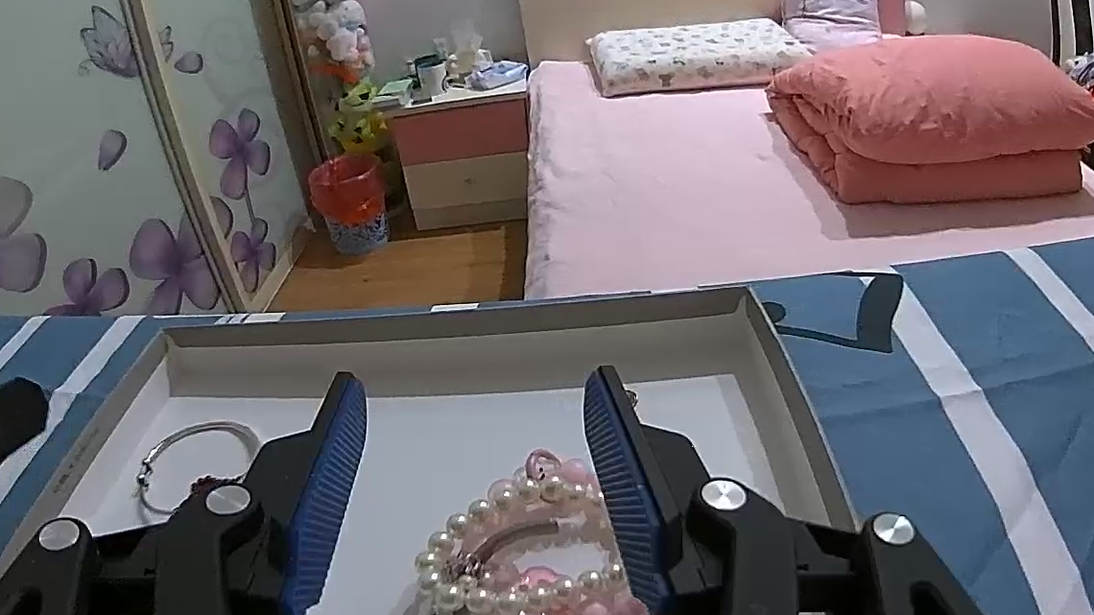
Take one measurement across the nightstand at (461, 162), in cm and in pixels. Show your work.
Physical span ≈ 45.9 cm
Edge pixels: (453, 89), (469, 224)
Span in pixels = √((469 - 453)² + (224 - 89)²) = 136 px
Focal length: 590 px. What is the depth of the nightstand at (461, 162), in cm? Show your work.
Depth = focal length · physical span / span in pixels = 590 · 45.9 / 136 = 199.1 cm
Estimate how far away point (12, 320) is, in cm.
43.0
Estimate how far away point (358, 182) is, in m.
1.89
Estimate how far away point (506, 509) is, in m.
0.20
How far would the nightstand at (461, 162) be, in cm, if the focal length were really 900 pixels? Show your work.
Depth = focal length · physical span / span in pixels = 900 · 45.9 / 136 = 303.8 cm
